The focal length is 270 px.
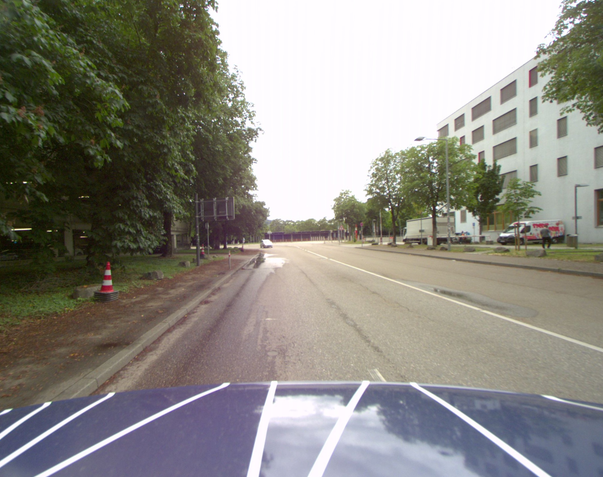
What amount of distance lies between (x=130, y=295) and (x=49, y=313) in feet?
7.80

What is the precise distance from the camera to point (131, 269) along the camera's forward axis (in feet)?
38.5

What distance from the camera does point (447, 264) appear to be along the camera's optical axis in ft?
49.6

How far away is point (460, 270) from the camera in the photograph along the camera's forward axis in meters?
12.5

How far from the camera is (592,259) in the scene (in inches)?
509

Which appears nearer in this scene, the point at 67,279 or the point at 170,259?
the point at 67,279

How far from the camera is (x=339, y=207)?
4897 centimetres

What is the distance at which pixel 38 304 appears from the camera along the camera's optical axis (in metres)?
5.84

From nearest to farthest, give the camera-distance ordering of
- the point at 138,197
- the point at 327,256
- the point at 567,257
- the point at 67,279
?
the point at 138,197 → the point at 67,279 → the point at 567,257 → the point at 327,256

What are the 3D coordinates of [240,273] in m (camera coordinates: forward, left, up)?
(13.81, 3.27, -1.84)

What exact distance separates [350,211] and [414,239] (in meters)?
12.0

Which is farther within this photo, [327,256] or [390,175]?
[390,175]

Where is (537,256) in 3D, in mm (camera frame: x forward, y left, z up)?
(14651, -11501, -906)

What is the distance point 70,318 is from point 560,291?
39.4 feet

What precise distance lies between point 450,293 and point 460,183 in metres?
18.6

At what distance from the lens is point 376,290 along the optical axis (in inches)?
340

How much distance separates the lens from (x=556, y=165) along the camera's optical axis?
3125 cm

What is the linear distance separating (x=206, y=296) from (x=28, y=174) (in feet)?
15.9

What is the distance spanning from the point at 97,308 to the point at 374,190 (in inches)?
1209

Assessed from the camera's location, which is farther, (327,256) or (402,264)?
(327,256)

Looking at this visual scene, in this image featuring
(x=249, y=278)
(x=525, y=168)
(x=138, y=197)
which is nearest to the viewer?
(x=138, y=197)

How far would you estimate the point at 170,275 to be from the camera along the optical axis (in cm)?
1119

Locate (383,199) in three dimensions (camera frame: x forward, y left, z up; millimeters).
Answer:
(31676, -8989, 4289)
